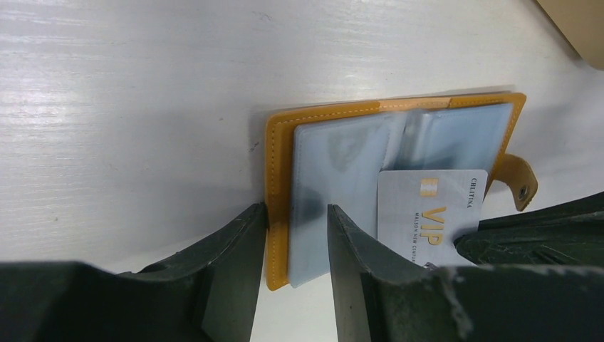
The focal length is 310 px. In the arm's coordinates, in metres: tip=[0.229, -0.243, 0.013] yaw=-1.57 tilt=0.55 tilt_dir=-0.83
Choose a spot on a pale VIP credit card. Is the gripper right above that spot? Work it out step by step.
Pale VIP credit card: at (429, 199)
Spot straight below the gripper: (296, 208)
Offset right in the picture ≈ 0.072 m
Offset up in the picture ≈ -0.006 m (as if seen from straight overhead; perspective puts the point's pixel above the landing spot)
Picture right, in the arm's axes = (cos(yaw), sin(yaw)) = (cos(-1.57), sin(-1.57)) = (0.001, -1.000)
Picture up, in the arm's axes = (-sin(yaw), cos(yaw)) = (1.000, 0.001)
Move = offset right × picture right + offset up × picture up = 0.072 × (0.001, -1.000) + (-0.006) × (1.000, 0.001) = (-0.006, -0.072) m
New position = tip + move = (0.229, -0.243) + (-0.006, -0.072) = (0.223, -0.315) m
Distance to move = √((-0.006)² + (-0.072)²) = 0.072 m
Lined up (within 0.02 m)? 0.072 ≥ 0.02, so no
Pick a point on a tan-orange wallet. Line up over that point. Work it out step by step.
Tan-orange wallet: at (512, 171)
Spot straight below the gripper: (296, 208)
Offset right in the picture ≈ 0.155 m
Offset up in the picture ≈ -0.013 m (as if seen from straight overhead; perspective puts the point's pixel above the landing spot)
Picture right, in the arm's axes = (cos(yaw), sin(yaw)) = (cos(-1.57), sin(-1.57)) = (0.001, -1.000)
Picture up, in the arm's axes = (-sin(yaw), cos(yaw)) = (1.000, 0.001)
Move = offset right × picture right + offset up × picture up = 0.155 × (0.001, -1.000) + (-0.013) × (1.000, 0.001) = (-0.013, -0.155) m
New position = tip + move = (0.229, -0.243) + (-0.013, -0.155) = (0.216, -0.398) m
Distance to move = √((-0.013)² + (-0.155)²) = 0.156 m
Lined up before the move (within 0.02 m)? 0.156 ≥ 0.02, so no
